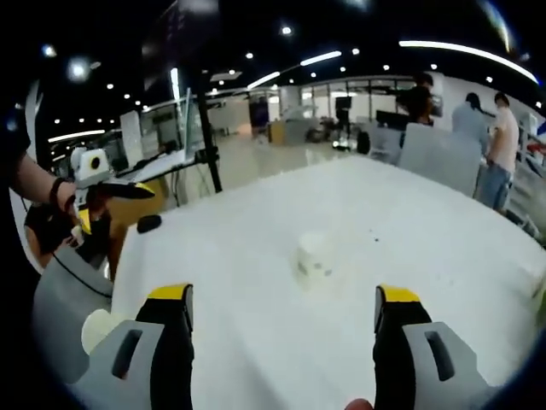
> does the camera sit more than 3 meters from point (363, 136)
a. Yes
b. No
a.
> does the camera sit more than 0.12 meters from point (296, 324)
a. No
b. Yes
b.
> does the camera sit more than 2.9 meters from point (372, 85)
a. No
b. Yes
b.
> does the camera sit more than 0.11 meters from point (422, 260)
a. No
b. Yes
b.
